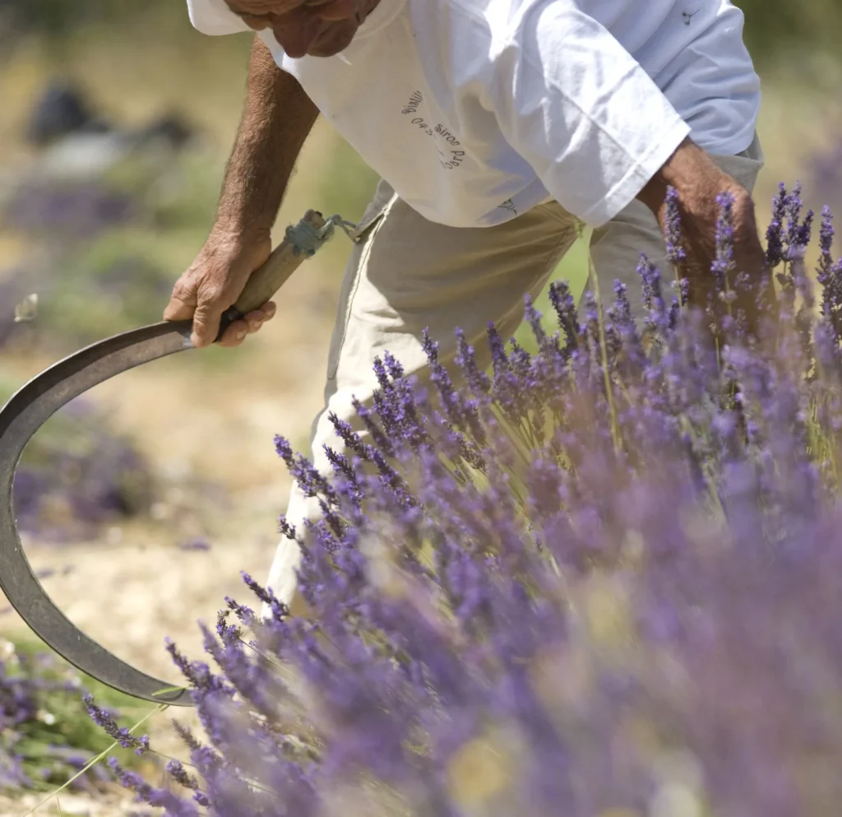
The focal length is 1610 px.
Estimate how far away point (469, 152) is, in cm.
139.3
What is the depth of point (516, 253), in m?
1.614
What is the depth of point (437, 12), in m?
1.353
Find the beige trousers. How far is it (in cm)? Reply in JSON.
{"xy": [456, 295], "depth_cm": 163.2}
